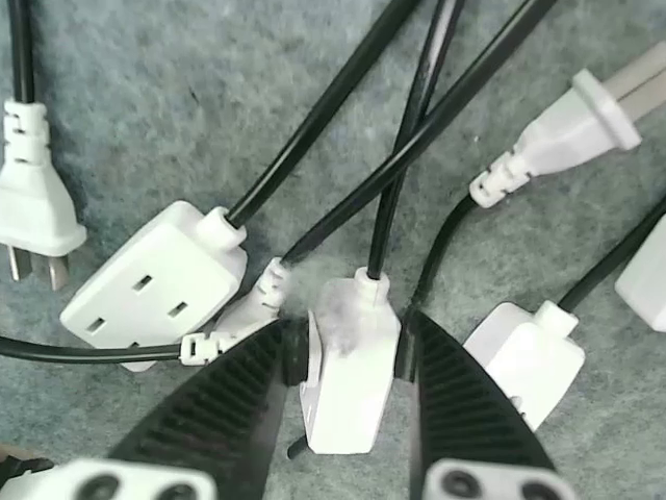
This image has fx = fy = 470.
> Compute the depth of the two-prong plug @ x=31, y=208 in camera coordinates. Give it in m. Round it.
0.12 metres
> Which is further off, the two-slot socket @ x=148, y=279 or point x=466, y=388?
The two-slot socket @ x=148, y=279
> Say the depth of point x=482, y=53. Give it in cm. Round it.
11 centimetres
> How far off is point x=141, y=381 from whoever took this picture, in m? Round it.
0.16 metres
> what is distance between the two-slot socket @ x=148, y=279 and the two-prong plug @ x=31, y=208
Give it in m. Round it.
0.03 metres
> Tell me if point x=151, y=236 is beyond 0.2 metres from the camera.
No
